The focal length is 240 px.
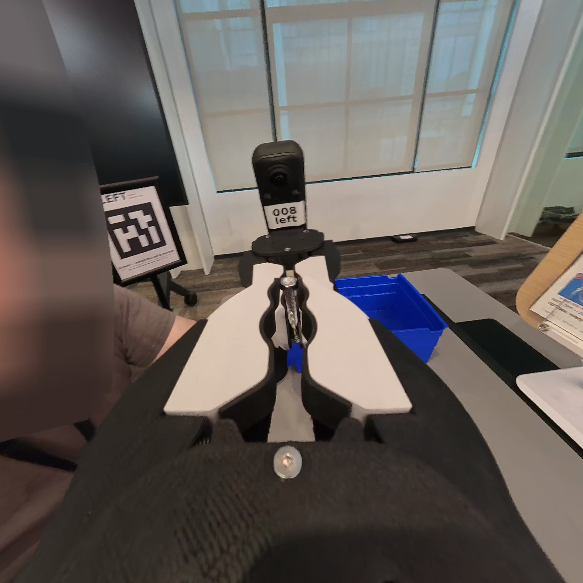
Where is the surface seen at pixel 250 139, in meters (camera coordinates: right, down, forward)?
(-0.429, -1.577, 2.534)

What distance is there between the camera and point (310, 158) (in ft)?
8.789

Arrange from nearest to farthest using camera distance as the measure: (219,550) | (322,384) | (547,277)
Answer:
1. (219,550)
2. (322,384)
3. (547,277)

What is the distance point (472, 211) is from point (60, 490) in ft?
12.989

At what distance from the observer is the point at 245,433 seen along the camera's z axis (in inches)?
15.33

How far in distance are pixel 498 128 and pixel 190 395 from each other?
384.5cm

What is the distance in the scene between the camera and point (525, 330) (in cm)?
54.7

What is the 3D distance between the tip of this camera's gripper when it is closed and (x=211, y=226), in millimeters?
2938

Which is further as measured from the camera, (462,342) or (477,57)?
(477,57)

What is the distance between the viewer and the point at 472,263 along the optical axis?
95.18 inches

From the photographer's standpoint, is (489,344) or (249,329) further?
(489,344)

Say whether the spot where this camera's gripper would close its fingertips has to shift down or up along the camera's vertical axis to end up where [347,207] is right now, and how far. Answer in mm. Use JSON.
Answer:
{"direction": "up", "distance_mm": 985}

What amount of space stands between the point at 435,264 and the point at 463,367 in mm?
2312

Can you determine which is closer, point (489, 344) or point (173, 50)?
point (489, 344)

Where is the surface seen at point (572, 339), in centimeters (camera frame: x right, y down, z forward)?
(37.7, 6.4, 32.8)

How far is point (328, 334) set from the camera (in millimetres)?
89

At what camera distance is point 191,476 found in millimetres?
48

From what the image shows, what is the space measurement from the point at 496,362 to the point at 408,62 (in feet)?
10.073

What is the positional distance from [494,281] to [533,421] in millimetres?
2198

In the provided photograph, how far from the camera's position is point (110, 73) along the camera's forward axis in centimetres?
103.1

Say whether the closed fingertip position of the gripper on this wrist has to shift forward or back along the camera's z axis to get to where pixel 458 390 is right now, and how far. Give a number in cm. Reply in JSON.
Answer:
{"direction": "forward", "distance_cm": 29.2}

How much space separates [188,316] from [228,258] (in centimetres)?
116.4

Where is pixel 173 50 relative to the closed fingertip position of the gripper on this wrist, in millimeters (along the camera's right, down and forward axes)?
(-1009, -2062, 1955)

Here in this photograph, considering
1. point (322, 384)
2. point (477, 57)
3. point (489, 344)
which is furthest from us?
point (477, 57)

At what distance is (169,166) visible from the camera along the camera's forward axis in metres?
1.222

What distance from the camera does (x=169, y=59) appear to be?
212.6cm

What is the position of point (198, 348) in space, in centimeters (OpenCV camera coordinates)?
(-3.2, 1.9, 8.3)
